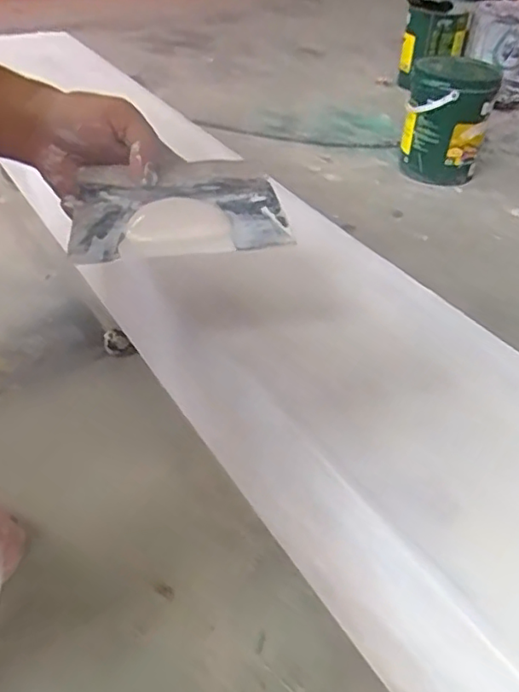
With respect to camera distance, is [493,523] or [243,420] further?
[243,420]

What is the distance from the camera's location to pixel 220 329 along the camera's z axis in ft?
1.539

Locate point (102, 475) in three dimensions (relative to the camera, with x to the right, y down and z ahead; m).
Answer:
(-0.172, 0.142, 0.654)

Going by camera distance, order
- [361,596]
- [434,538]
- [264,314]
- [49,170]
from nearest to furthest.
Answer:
[434,538] → [361,596] → [49,170] → [264,314]

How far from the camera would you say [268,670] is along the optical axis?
48.5 cm

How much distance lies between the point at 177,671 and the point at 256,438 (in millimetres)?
212

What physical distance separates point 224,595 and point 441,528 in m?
0.277

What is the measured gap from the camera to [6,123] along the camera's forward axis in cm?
44.1

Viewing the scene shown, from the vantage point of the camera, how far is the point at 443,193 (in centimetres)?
127.0

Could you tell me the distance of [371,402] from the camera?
0.420 metres

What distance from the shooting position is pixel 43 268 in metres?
0.965

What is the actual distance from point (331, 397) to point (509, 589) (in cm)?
17.0

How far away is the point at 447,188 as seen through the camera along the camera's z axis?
1271 millimetres

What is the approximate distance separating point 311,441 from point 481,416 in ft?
0.414

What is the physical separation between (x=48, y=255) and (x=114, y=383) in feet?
1.168

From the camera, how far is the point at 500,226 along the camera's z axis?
1.144m

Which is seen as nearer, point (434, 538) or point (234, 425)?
point (434, 538)

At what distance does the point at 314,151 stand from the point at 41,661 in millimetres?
1197

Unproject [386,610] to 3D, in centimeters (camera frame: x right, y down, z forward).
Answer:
(8.1, 16.9, 36.7)

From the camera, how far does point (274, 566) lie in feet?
1.824

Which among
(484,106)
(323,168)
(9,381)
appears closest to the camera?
(9,381)

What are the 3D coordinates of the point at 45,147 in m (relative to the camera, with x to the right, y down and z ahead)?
(-0.154, -0.142, 0.443)

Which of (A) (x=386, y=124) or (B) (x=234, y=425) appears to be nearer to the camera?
(B) (x=234, y=425)
